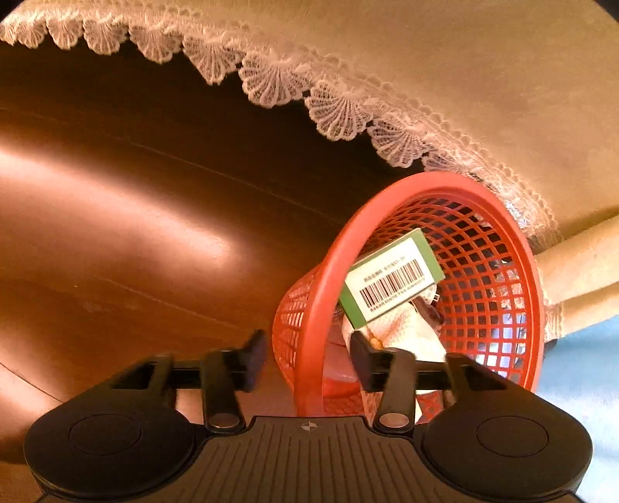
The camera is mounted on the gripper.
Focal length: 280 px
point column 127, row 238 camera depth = 8 inches
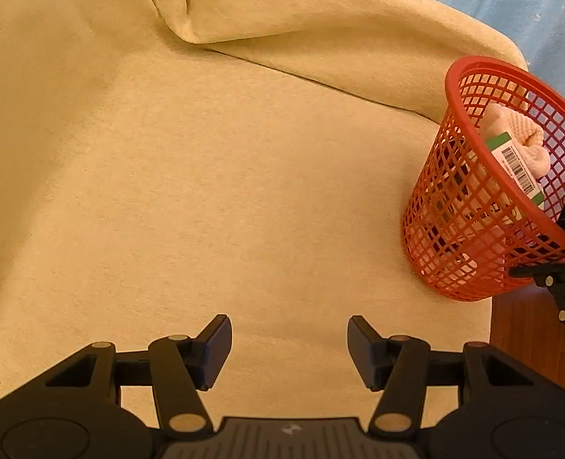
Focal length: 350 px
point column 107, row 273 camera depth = 12 inches
